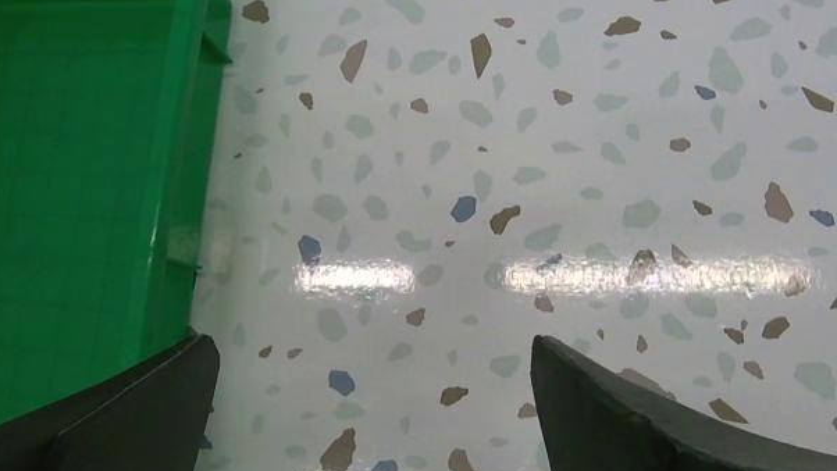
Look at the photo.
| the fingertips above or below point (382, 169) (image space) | Below. |
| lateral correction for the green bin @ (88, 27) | Left. |
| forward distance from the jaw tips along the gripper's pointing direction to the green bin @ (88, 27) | 26.9 centimetres. |
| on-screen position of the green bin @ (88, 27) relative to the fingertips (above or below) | Above. |
